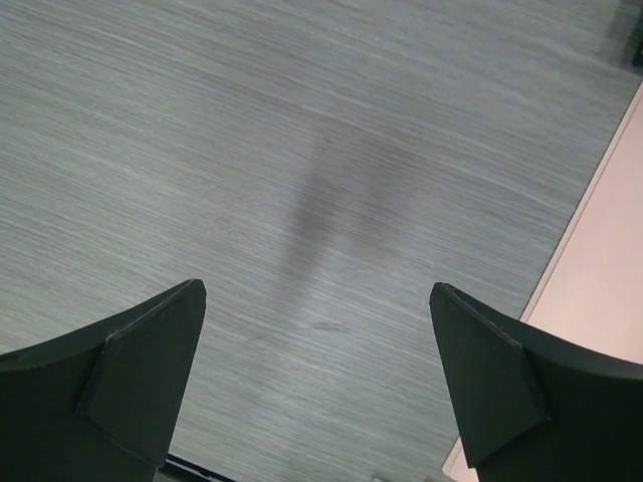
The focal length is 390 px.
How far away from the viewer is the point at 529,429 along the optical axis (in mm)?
78

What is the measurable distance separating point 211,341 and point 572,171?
27.6cm

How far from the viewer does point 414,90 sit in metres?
0.255

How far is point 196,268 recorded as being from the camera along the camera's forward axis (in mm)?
284

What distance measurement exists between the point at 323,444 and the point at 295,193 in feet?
0.625

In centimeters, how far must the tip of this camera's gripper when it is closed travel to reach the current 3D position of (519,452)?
8.5

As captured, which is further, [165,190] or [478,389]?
[165,190]

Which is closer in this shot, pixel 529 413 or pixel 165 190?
pixel 529 413

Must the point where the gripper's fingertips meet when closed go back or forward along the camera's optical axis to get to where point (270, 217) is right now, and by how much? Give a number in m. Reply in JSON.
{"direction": "forward", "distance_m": 0.125}

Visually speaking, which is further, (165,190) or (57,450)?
(165,190)

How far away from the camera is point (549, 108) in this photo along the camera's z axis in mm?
250

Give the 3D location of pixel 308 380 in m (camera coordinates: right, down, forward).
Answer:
(-0.011, 0.103, 0.291)

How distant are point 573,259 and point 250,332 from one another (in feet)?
0.751

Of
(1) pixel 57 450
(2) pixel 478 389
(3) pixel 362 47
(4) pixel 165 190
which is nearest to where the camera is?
(1) pixel 57 450

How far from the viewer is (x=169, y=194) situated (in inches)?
10.91

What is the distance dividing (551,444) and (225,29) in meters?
0.278

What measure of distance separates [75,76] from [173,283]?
0.158 meters

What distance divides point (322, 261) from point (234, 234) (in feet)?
0.212

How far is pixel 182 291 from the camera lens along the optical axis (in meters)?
0.125

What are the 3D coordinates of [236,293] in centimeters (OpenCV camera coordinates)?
(-6.3, 3.8, 28.5)

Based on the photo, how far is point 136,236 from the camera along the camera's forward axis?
28.4cm

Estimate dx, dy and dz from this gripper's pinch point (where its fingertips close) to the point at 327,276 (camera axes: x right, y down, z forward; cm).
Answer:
(0.6, 0.7, 12.8)

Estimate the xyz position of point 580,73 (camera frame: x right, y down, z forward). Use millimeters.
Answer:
(162, -105, 246)

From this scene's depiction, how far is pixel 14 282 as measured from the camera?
0.973 feet

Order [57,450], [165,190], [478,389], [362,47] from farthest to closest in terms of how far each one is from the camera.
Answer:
[165,190] > [362,47] > [478,389] > [57,450]

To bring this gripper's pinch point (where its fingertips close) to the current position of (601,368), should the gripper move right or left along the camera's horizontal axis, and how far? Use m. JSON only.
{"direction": "right", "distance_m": 0.051}

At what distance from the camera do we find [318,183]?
0.268m
